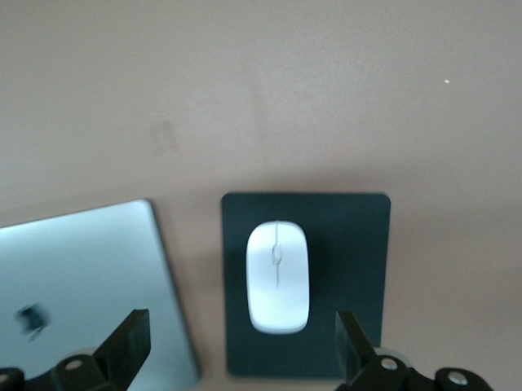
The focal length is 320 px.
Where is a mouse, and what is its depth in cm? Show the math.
Position in the image: (278, 285)
Opposite edges: (246, 277), (308, 277)
Apparent span = 308 - 246 = 62 px
Physical span: about 5.8 cm
Depth = focal length * physical span / apparent span = 320 * 5.8 / 62 = 29.9 cm
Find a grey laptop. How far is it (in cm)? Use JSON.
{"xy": [77, 270], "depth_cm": 31.6}
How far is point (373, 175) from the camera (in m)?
0.30
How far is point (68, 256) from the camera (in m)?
0.31
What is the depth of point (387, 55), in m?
0.28
